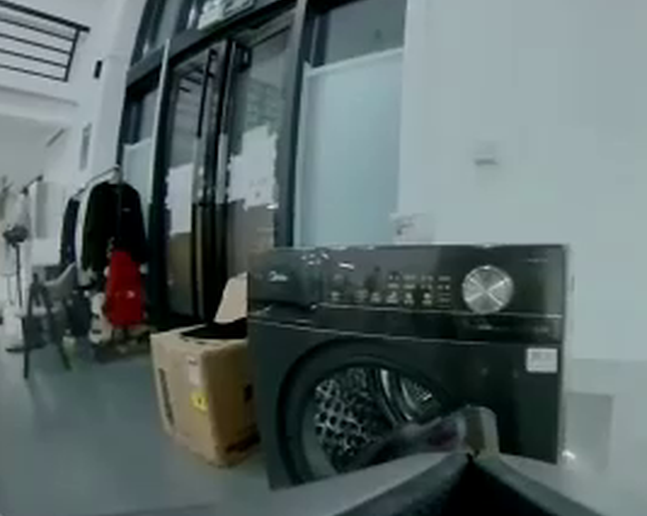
What's the distance to the spot at pixel (243, 73) from the camera position? Round it. Answer in a sentence.
Answer:
The camera is separated from the spot at pixel (243, 73) by 2.8 meters.
the depth at the cardboard box at pixel (209, 391)? Round it. Answer in a sentence.
Answer:
The camera sees the cardboard box at pixel (209, 391) at a depth of 1.5 meters.
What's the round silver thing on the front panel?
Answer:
It's the control knob of the washing machine.
I want the one farther from the camera, the spot at pixel (233, 320) or the machine at pixel (410, 352). Answer in a sentence.
Answer:
Comparing the machine at pixel (410, 352) and the spot at pixel (233, 320), the more distant object is the spot at pixel (233, 320).
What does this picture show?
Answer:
It's a gripper camera view of an indoor space with a laundry appliance, a box on the floor, glass doors and hanging clothes.
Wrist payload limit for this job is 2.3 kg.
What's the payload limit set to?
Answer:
2.3 kg
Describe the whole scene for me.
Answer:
A dark front-loading washing machine stands in a bright room with pale walls, and an open cardboard box sits on the floor to its left. Behind them are dark-framed glass doors, with clothes hanging on a rack at the left. Part of the gripper shows along the bottom edge.
Along the camera's depth axis, how much farther is the spot at pixel (231, 175) than the spot at pixel (202, 483)? Round it. Answer in a sentence.
Answer:
From the camera, the spot at pixel (231, 175) is more distant than the spot at pixel (202, 483) by 1.5 meters.
